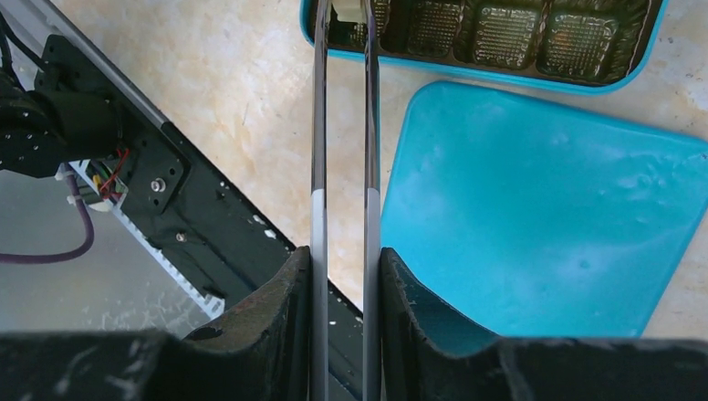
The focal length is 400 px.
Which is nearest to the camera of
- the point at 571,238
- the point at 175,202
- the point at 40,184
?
the point at 571,238

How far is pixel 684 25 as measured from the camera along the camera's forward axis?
21.0 cm

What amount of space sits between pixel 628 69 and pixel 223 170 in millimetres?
305

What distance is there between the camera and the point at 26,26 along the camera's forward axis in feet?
1.348

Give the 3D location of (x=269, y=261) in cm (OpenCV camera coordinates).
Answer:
(-7.6, 5.5, 36.0)

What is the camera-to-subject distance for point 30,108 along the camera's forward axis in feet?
0.951

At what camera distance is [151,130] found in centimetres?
37.0

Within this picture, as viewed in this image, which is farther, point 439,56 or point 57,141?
point 57,141

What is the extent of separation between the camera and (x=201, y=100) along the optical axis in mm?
349

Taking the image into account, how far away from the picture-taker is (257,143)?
0.336m

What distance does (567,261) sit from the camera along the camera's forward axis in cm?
25.4

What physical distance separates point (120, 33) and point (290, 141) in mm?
201

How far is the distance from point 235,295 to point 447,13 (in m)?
0.302

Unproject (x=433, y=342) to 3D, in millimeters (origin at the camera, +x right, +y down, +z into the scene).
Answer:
(13, 23, 64)

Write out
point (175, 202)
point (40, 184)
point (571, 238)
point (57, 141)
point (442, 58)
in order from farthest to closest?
point (40, 184), point (175, 202), point (57, 141), point (571, 238), point (442, 58)

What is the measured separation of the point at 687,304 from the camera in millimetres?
241

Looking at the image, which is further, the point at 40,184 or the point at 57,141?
the point at 40,184

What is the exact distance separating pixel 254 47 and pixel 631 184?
28.3 cm

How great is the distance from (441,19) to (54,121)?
1.023 ft

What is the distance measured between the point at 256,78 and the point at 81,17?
207 millimetres

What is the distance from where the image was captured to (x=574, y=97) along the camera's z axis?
23.8 centimetres

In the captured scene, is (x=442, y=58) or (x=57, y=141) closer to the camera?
(x=442, y=58)

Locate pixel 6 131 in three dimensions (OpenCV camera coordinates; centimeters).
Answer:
(-24.3, -4.9, 27.6)
